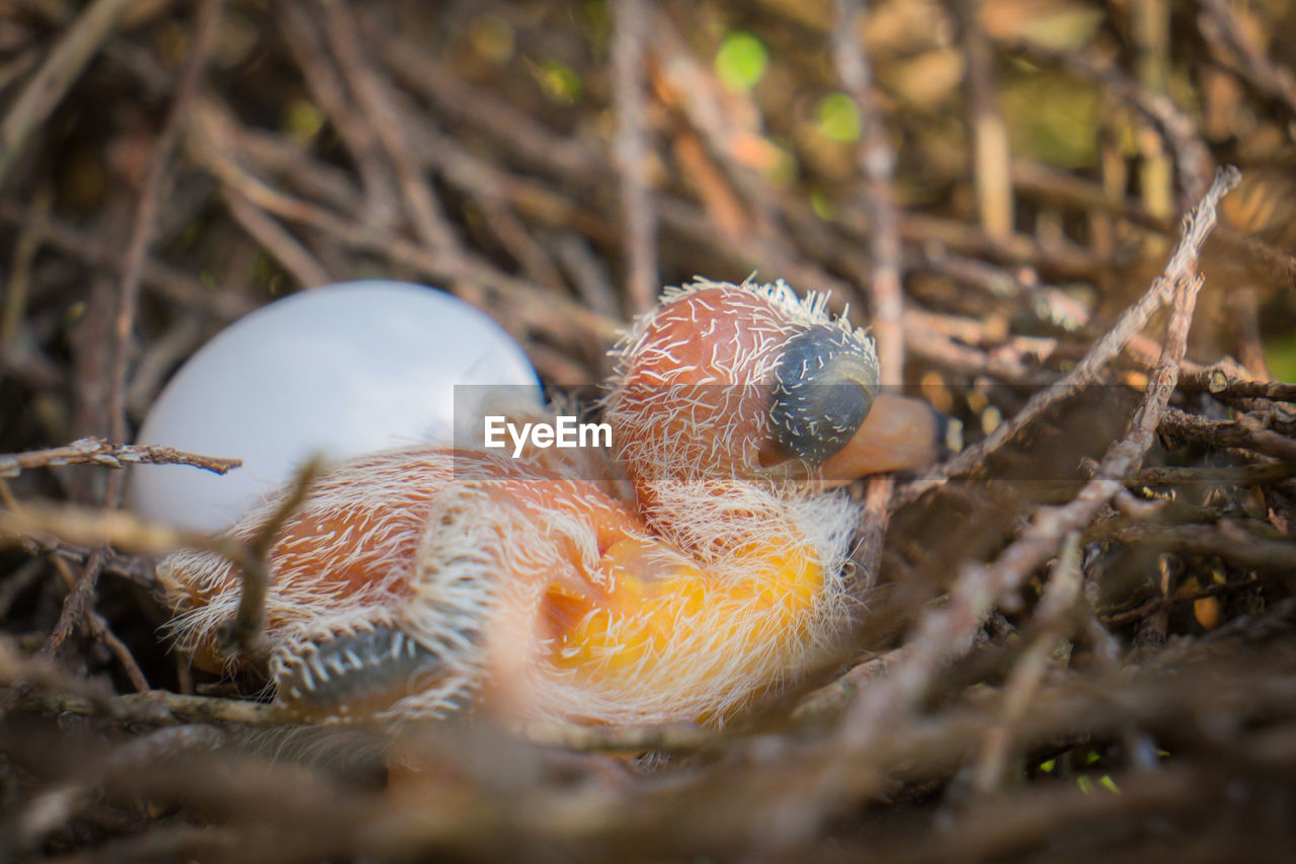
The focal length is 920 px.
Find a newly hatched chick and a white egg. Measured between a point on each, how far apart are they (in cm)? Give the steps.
Newly hatched chick: pixel (579, 546), depth ≈ 6.2 cm
White egg: pixel (319, 393), depth ≈ 7.3 cm
Gap across the image ≈ 2.4 cm
Depth gap = 7.3 - 6.2 = 1.1 cm
Distance = √(gap across the image² + depth gap²) = √(2.4² + 1.1²) = 2.6 cm
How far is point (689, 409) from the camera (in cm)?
6.4
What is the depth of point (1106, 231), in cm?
10.1
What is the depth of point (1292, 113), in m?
0.09
